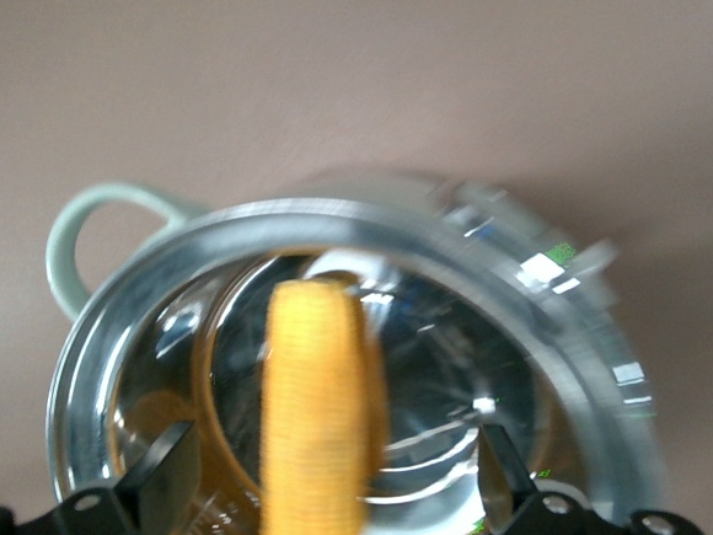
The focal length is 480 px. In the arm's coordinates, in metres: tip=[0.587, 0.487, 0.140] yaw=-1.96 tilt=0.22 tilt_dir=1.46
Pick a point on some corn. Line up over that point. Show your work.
Corn: at (316, 422)
Where the gripper would land: (349, 423)
Gap right in the image ≈ -0.011 m
Gap up in the image ≈ 0.002 m
Image right, in the arm's axes = (cos(yaw), sin(yaw)) = (cos(-1.96), sin(-1.96)) = (-0.379, -0.925)
Image up, in the arm's axes = (-sin(yaw), cos(yaw)) = (0.925, -0.379)
Move = gap right · image right + gap up · image up = -0.011 · (-0.379, -0.925) + 0.002 · (0.925, -0.379) = (0.006, 0.009) m
Goal = tip + move = (0.587, 0.487) + (0.006, 0.009) = (0.593, 0.496) m
Length of the move = √(0.006² + 0.009²) = 0.011 m
Lined up before moving (within 0.02 m)? 0.011 < 0.02, so yes
